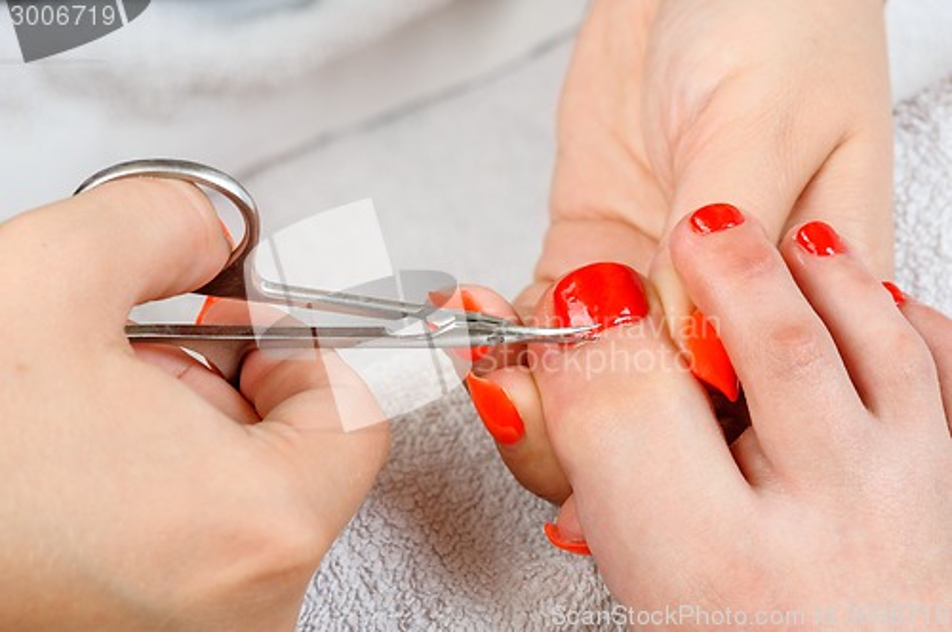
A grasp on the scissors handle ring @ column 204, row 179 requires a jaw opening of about 2.5 cm.
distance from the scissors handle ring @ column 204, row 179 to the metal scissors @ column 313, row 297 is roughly 2.9 cm
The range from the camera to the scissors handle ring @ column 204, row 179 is 29.7 cm.
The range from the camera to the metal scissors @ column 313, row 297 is 31.1 cm.
